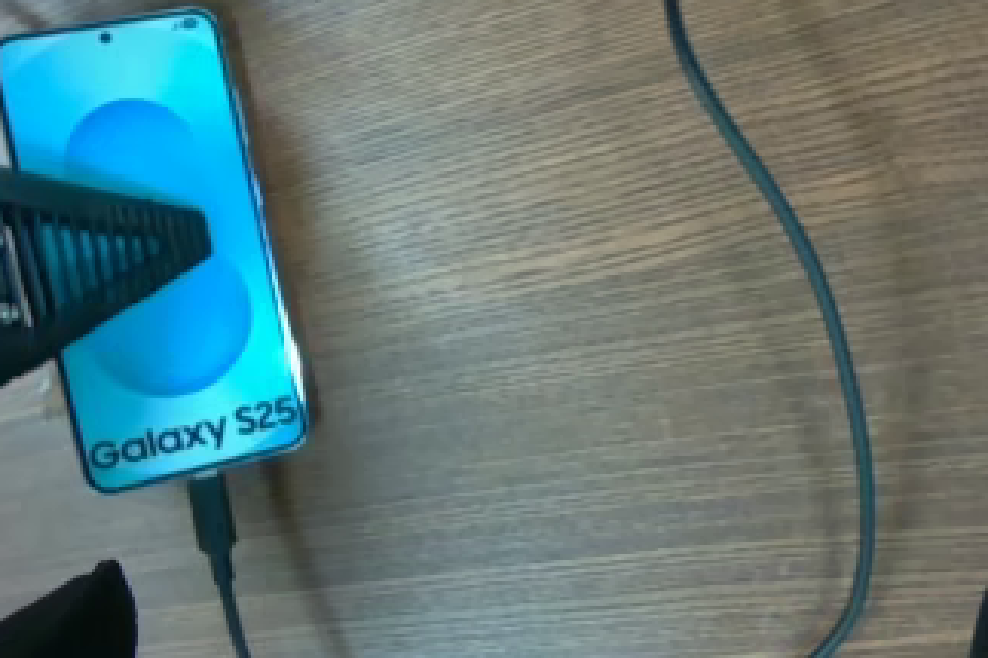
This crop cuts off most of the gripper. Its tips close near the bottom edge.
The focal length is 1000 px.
### Determine whether the phone at [114, 87] is positioned to the right of the gripper in the frame.
no

### I'd like the distance from the camera to the phone at [114, 87]. Tell me briefly.
About 31.0 cm from the camera.

